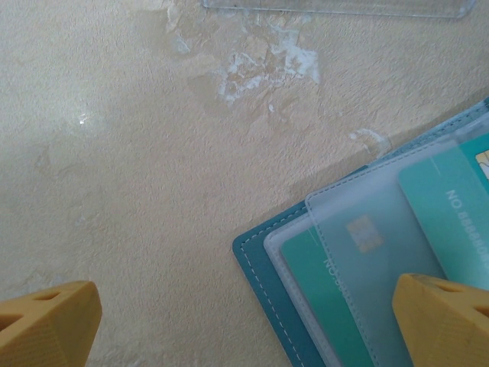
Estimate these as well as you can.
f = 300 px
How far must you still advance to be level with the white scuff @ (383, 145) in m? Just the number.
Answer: 0.036
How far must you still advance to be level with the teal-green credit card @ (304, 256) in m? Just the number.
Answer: 0.012
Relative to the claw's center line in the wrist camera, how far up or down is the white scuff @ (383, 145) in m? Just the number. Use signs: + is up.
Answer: 0.036
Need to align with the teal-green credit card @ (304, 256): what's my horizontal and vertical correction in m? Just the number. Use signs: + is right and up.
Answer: (0.021, 0.004)
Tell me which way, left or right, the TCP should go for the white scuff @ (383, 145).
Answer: right
